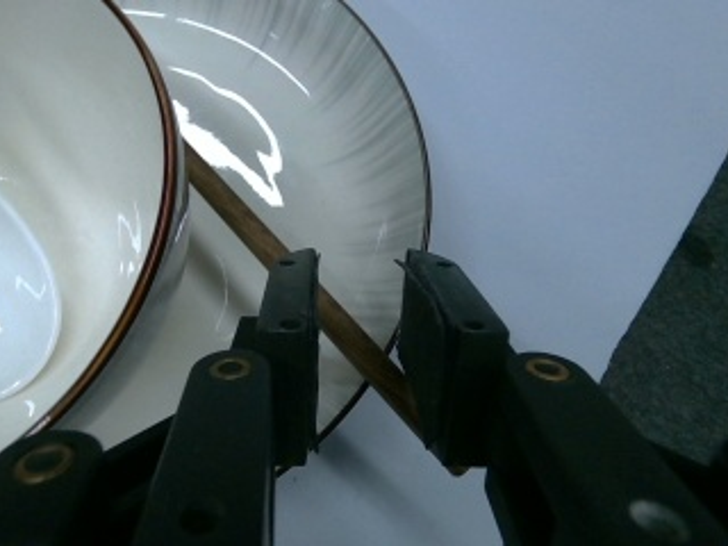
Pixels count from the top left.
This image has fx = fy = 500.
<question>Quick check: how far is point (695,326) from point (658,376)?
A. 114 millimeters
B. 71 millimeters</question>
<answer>A. 114 millimeters</answer>
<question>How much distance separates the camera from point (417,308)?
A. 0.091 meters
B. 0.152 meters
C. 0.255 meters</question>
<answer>A. 0.091 meters</answer>
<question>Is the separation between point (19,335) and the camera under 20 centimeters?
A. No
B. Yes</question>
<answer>B. Yes</answer>
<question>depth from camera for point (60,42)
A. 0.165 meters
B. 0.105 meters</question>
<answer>B. 0.105 meters</answer>
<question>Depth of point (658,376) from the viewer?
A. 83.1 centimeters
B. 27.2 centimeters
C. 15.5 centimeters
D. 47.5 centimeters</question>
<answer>A. 83.1 centimeters</answer>
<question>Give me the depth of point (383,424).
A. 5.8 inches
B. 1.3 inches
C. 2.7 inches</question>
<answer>A. 5.8 inches</answer>
